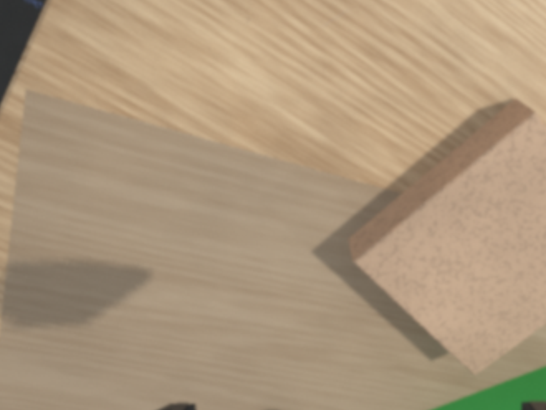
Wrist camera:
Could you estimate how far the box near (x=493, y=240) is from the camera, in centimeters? 25.1 centimeters.
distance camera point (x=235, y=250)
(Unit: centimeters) 28.2 centimeters.
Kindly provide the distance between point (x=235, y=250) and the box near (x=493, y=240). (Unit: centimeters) 11.8 centimeters.
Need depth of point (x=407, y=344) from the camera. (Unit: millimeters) 303 millimeters.
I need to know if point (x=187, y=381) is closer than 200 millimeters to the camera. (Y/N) N.
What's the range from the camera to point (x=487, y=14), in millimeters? 236 millimeters.
